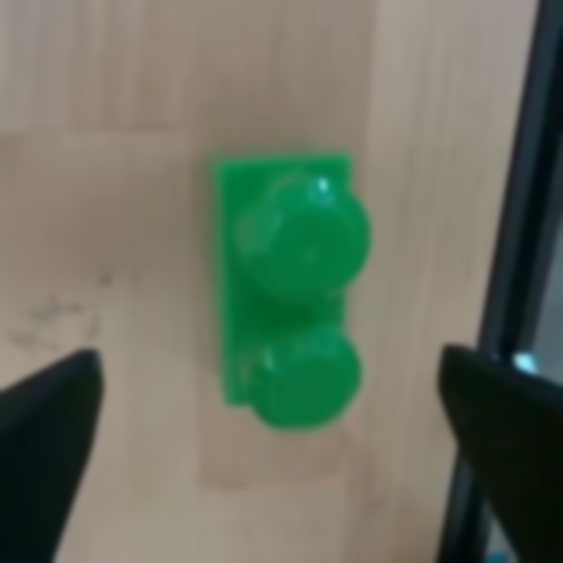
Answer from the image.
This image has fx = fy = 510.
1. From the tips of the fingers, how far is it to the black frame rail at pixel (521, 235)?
Measured at the fingertips, my distance to the black frame rail at pixel (521, 235) is 107 mm.
